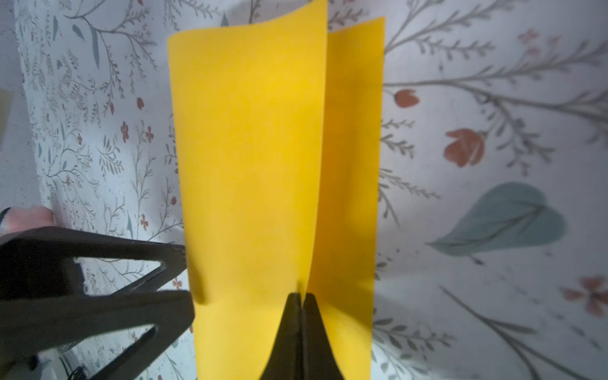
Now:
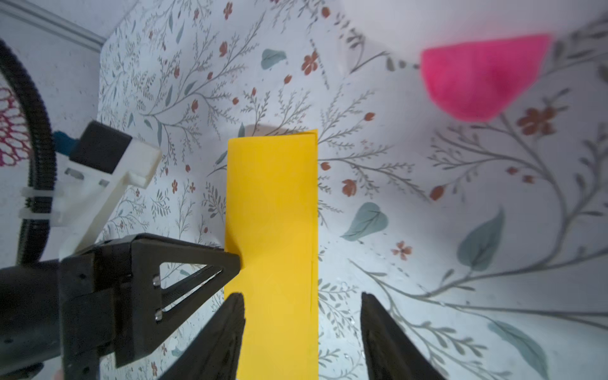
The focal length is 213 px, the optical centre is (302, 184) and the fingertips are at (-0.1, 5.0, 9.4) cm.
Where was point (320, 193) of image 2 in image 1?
[387, 155]
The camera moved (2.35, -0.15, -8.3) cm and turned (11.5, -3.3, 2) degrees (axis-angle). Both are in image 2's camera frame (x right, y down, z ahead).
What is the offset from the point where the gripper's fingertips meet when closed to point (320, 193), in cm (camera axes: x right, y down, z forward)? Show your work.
Match in image 1: (387, 155)
Lens distortion: small
Corrected for the turn = (387, 155) rotated by (-11.5, 3.3, -2) degrees = (400, 195)
Disparity in x = 400 - 320 = 80 px
Pixels from centre = 400 - 302 = 98 px
Depth = (focal length * move right - pixels from centre * move ahead) / disparity = (213 * 2.35 - 98 * (-8.3)) / 80 = (500.55 - (-813.4)) / 80 = 1313.95 / 80 = 16.4 cm
Right of the camera = (x - centre x) * depth / focal length = (320 - 302) * 16.4 / 213 = 1.4 cm
Down from the camera = (y - centre y) * depth / focal length = (193 - 184) * 16.4 / 213 = 0.7 cm
From the fingertips = (right, down, depth) - fingertips = (1.4, 0.7, 16.4) - (-0.1, 5.0, 9.4) = (1.5, -4.3, 7.0) cm
If I closed now, would that point be between the fingertips? no
